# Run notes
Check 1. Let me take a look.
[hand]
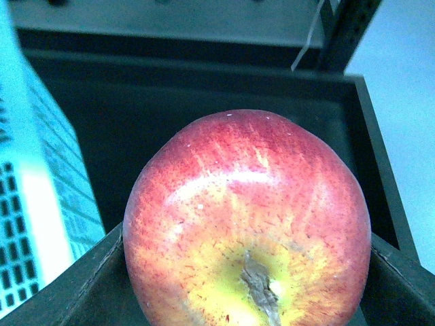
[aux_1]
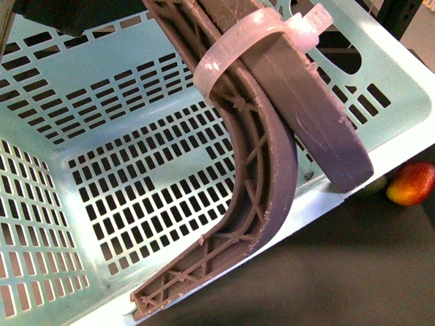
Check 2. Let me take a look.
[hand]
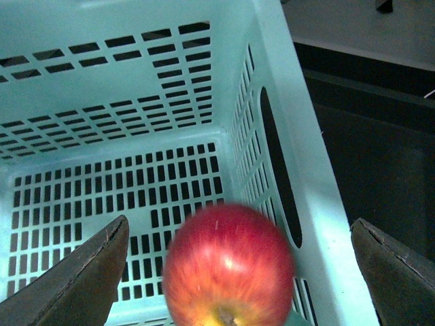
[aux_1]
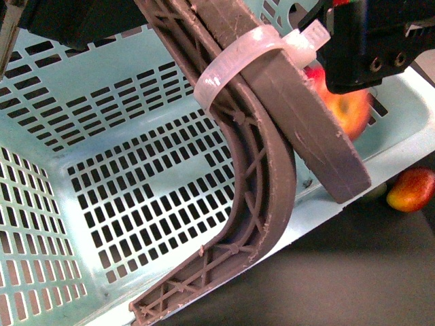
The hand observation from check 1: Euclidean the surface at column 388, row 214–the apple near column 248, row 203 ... 501 mm
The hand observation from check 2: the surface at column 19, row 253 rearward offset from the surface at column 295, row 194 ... 164 mm
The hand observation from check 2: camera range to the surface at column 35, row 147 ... 317 mm
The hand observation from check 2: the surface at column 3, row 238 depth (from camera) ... 320 mm
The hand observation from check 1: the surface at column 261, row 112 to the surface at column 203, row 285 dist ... 48 mm
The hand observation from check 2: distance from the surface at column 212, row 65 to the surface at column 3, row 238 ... 316 mm
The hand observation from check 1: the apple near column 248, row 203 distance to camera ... 59 mm
